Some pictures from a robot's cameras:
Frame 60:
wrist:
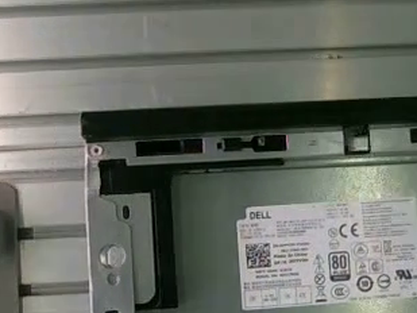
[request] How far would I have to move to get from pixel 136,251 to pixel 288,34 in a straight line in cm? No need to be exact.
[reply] 25 centimeters.
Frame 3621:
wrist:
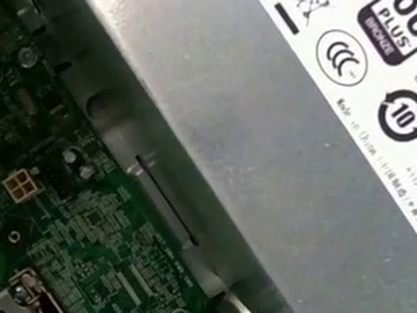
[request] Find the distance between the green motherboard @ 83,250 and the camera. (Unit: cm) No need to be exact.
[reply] 21 centimeters.
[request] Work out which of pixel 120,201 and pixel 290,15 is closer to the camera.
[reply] Pixel 290,15.
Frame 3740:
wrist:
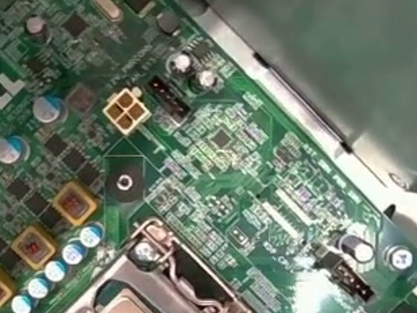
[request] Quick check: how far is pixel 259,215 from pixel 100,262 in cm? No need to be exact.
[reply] 5 centimeters.
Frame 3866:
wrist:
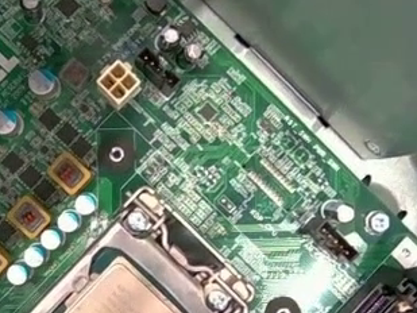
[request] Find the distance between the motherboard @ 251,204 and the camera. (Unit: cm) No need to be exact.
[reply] 18 centimeters.
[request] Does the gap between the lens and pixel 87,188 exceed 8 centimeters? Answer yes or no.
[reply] Yes.
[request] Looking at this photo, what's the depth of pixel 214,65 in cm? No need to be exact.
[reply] 18 centimeters.
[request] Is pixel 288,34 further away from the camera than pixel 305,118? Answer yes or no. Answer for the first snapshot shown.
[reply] Yes.
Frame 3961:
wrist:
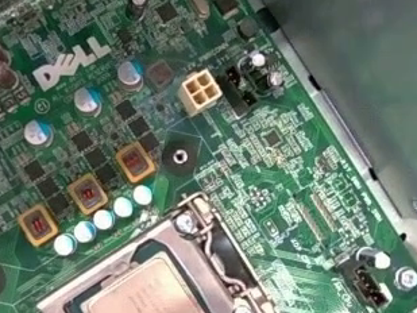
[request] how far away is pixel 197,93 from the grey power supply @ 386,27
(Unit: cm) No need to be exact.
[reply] 6 centimeters.
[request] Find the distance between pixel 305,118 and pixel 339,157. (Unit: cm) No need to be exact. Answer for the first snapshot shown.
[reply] 2 centimeters.
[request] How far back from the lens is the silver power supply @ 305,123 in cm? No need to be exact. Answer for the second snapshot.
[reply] 7 centimeters.
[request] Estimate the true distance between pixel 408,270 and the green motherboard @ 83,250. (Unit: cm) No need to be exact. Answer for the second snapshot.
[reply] 15 centimeters.
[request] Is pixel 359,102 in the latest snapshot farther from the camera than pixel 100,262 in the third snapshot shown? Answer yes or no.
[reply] Yes.
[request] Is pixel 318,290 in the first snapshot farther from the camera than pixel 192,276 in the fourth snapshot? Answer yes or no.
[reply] Yes.
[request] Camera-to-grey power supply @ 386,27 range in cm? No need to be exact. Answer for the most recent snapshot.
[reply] 15 centimeters.
